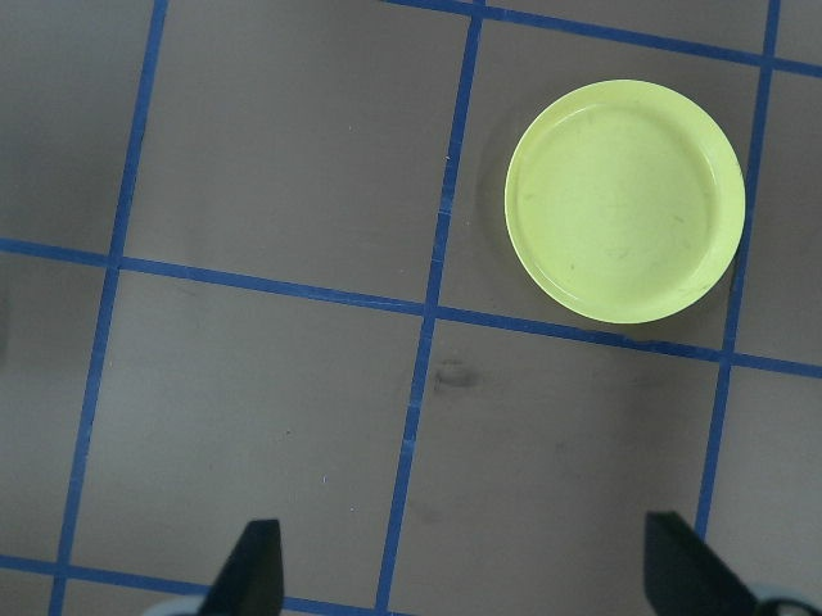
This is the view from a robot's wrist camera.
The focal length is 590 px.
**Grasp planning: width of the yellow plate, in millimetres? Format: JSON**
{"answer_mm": 184}

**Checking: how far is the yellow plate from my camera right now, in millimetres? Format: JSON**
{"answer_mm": 463}

